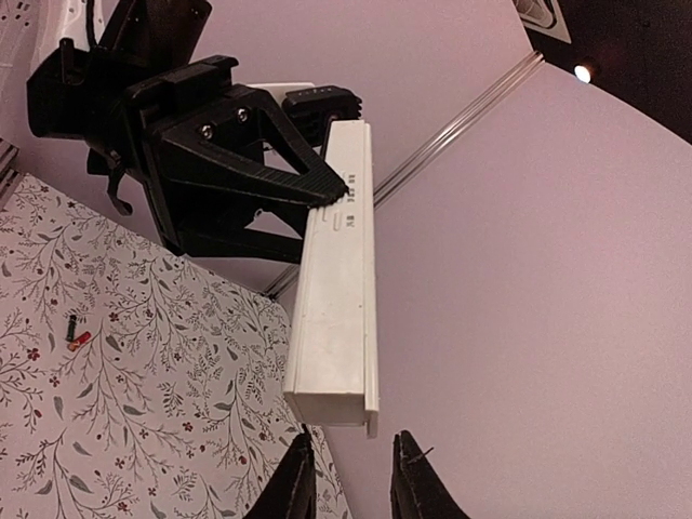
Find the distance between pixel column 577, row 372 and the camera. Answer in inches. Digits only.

19.2

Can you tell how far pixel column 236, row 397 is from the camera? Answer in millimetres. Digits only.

603

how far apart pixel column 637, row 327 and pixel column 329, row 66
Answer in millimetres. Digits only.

709

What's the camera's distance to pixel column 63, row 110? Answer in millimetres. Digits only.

186

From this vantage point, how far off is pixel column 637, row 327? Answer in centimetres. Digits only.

44.9

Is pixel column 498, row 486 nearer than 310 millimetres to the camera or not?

No.

